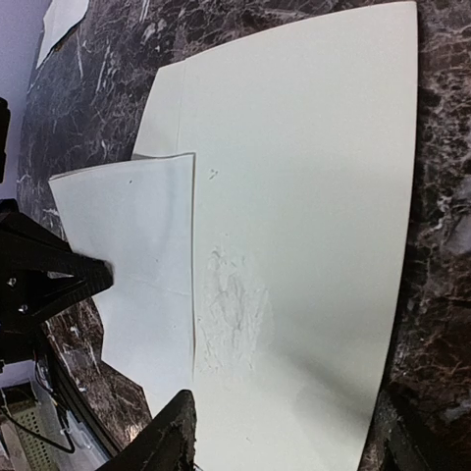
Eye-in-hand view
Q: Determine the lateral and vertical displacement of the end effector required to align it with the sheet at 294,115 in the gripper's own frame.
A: right 0.1 inches and up 3.0 inches
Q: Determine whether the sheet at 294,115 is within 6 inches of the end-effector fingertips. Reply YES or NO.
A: YES
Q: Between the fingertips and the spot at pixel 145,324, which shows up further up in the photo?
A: the spot at pixel 145,324
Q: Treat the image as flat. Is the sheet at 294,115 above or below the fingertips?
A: above
